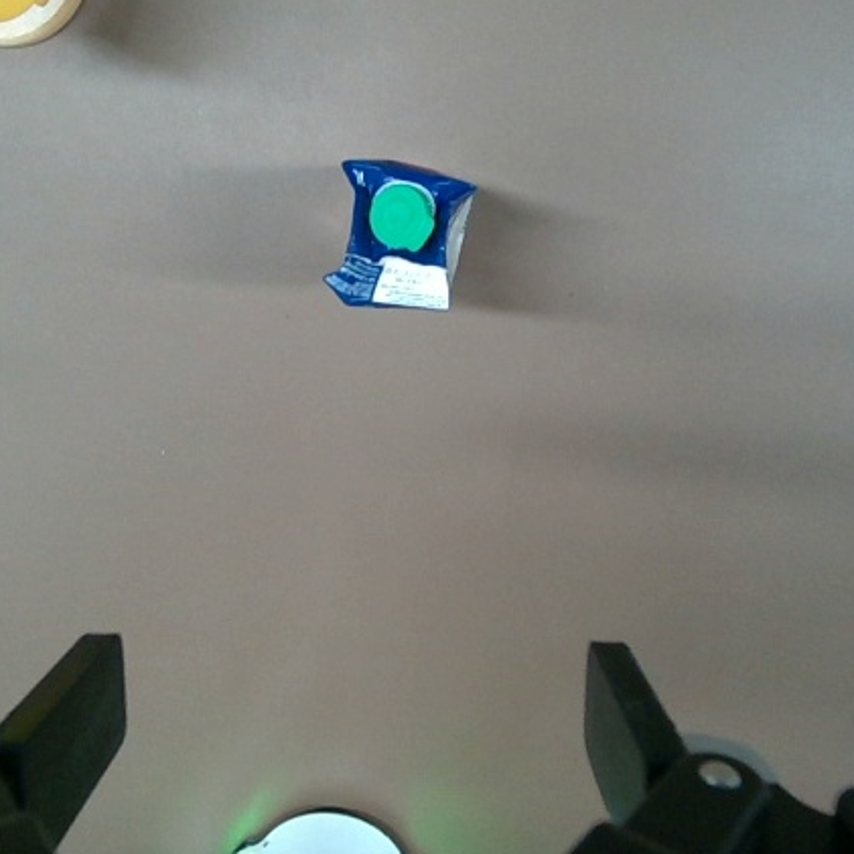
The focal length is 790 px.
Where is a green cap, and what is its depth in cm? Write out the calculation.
Location: (402, 216)
Opposite edges: (402, 181), (402, 248)
Span in the image = 248 − 181 = 67 px
Actual span ≈ 3.2 cm
Depth = focal length × actual span / span in the image = 790 × 3.2 / 67 = 37.7 cm
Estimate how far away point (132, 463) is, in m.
0.645
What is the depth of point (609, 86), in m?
0.557
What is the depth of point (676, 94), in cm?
55.6
